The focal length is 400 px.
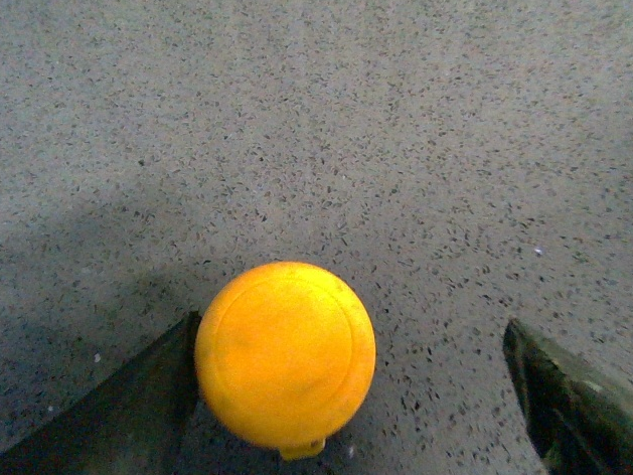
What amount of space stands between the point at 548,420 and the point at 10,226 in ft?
0.690

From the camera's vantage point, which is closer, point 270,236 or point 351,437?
point 351,437

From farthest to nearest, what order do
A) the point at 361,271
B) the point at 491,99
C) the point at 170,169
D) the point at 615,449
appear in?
the point at 491,99 → the point at 170,169 → the point at 361,271 → the point at 615,449

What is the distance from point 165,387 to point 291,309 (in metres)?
0.029

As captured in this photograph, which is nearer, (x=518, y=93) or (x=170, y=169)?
(x=170, y=169)

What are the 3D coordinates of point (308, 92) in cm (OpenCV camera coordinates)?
(-0.4, -7.8, 21.6)

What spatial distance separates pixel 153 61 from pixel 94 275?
133 mm

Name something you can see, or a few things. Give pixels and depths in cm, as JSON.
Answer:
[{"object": "cap", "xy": [286, 352], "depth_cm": 8.1}]

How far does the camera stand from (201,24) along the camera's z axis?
0.246 meters

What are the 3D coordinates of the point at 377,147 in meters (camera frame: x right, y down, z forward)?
(0.030, -0.043, 0.195)

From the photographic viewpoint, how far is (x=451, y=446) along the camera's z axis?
131 mm

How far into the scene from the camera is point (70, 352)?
5.84 inches

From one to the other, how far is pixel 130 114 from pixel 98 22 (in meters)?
0.088

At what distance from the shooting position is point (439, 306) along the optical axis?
0.155m

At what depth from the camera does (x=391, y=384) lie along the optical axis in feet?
0.461

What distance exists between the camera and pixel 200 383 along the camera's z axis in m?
0.082

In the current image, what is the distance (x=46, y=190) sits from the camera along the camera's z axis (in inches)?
7.28

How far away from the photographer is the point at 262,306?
0.086m
